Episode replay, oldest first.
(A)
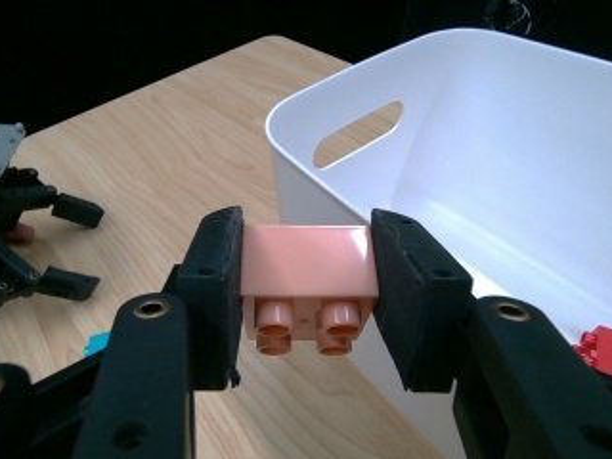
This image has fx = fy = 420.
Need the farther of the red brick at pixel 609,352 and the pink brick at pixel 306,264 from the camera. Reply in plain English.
Given the red brick at pixel 609,352 and the pink brick at pixel 306,264, the farther one from the lens is the red brick.
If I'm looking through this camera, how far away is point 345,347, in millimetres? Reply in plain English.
The camera is separated from point 345,347 by 104 mm.
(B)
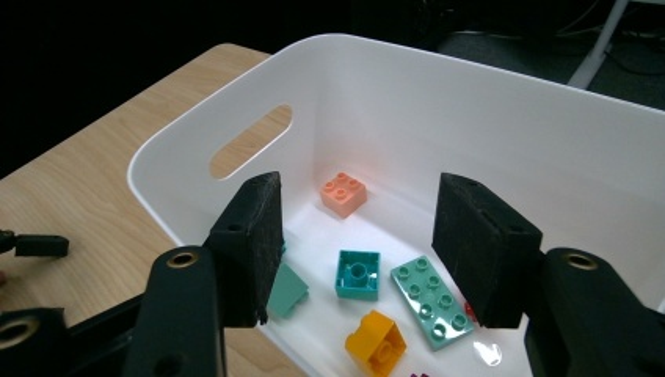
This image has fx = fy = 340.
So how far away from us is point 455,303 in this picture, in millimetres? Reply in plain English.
The camera sees point 455,303 at a depth of 244 mm.
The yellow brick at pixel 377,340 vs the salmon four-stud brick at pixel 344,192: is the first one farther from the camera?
No
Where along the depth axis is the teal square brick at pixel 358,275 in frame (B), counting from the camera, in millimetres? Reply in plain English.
By my estimate, the teal square brick at pixel 358,275 in frame (B) is 265 mm from the camera.
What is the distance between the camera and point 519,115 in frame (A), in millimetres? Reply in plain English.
The range from the camera to point 519,115 in frame (A) is 283 mm.
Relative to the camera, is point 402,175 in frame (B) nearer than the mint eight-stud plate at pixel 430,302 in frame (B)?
No
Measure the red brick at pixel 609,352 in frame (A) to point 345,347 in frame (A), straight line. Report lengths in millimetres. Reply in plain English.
Measured point to point, the red brick at pixel 609,352 in frame (A) and point 345,347 in frame (A) are 217 mm apart.
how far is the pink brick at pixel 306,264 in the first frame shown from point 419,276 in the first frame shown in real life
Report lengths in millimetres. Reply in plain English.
The vector from point 419,276 in the first frame shown to the pink brick at pixel 306,264 in the first frame shown has a length of 31 mm.
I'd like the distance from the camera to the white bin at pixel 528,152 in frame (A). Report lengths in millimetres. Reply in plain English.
Measured from the camera, the white bin at pixel 528,152 in frame (A) is 290 mm away.
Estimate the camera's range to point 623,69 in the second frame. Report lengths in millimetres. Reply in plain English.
The range from the camera to point 623,69 in the second frame is 1399 mm.
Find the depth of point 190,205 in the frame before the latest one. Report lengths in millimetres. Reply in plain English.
The scene depth at point 190,205 in the frame before the latest one is 387 mm.
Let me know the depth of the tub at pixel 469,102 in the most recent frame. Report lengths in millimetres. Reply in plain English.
The tub at pixel 469,102 in the most recent frame is at a depth of 215 mm.
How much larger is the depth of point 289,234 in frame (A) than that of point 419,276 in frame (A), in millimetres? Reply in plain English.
The distance from the camera to point 289,234 in frame (A) exceeds that to point 419,276 in frame (A) by 29 mm.
